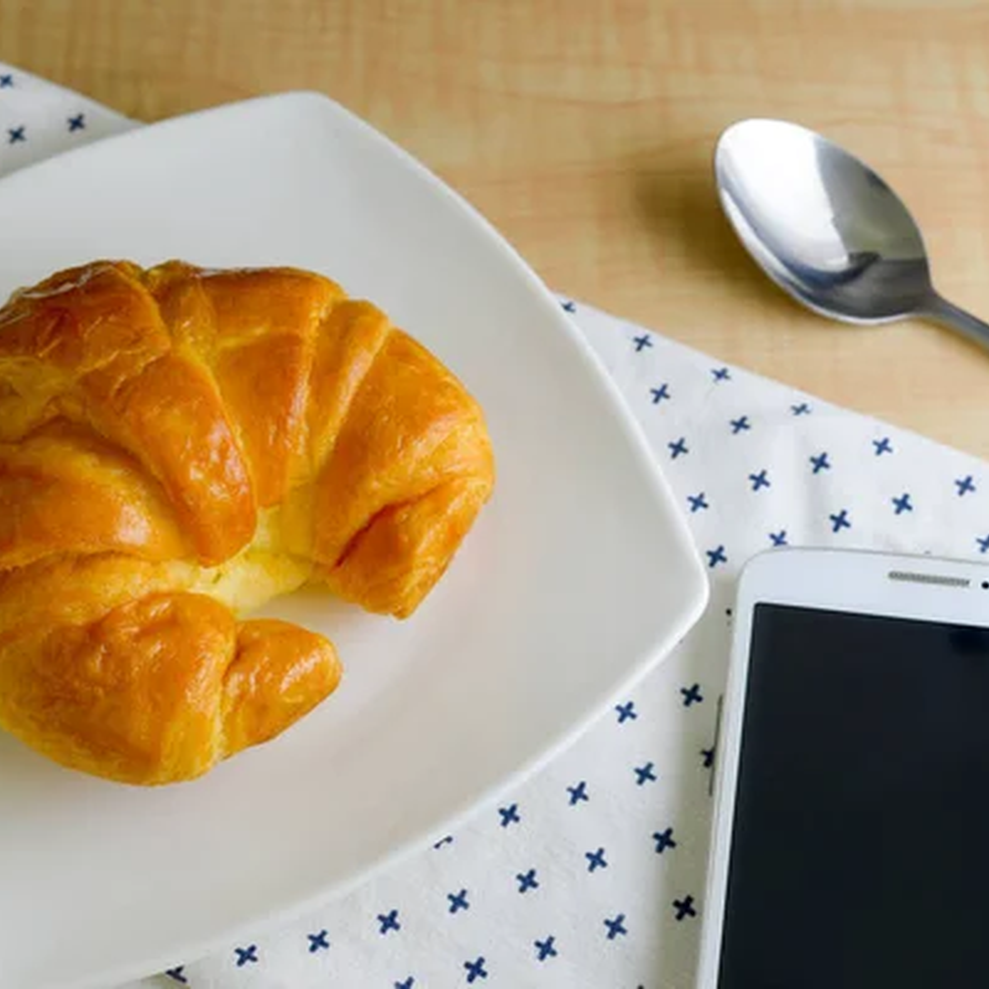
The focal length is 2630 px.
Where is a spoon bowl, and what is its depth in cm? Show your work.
Pixel: (822, 223)
Endpoints: (723, 134), (918, 310)
Size in the image = √((918 − 723)² + (310 − 134)²) = 263 px
Real size ≈ 5.4 cm
Depth = focal length × real size ÷ size in the image = 2630 × 5.4 ÷ 263 = 54.0 cm
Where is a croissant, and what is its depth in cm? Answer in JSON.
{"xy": [176, 505], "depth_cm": 44.7}
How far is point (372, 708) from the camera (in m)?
0.480
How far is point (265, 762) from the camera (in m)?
0.474
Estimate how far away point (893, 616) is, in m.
0.490
